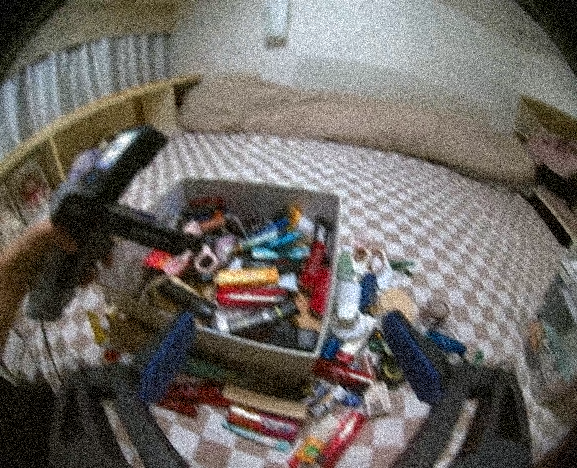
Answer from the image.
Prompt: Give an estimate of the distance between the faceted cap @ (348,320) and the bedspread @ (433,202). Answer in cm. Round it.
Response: 53 centimetres

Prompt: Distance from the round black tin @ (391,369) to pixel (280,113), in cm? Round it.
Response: 102 centimetres

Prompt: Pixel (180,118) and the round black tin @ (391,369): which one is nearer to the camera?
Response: The round black tin @ (391,369)

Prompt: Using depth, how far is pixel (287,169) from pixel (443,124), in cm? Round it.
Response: 78 centimetres

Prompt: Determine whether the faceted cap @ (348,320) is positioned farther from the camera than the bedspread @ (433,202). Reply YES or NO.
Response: NO

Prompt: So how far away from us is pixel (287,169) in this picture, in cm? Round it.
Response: 66 centimetres

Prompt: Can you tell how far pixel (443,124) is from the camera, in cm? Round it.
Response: 72 centimetres

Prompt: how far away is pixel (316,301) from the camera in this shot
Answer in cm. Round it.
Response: 27 centimetres

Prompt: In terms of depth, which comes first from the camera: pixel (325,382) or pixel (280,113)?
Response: Pixel (325,382)

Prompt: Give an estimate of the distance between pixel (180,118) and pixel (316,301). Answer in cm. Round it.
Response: 115 centimetres

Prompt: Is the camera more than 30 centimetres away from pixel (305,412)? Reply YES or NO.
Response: NO

